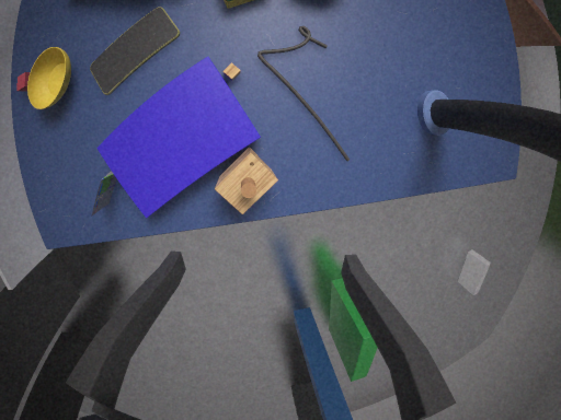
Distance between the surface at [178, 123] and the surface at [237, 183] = 0.118 m
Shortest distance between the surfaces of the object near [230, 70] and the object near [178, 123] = 0.006 m
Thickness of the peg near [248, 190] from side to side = 0.018 m
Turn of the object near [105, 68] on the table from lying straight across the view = 32 deg
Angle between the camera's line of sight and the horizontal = 67 deg
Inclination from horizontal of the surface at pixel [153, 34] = 0 deg
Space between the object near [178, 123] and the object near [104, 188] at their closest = 0.009 m
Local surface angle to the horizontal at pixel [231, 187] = 0 deg
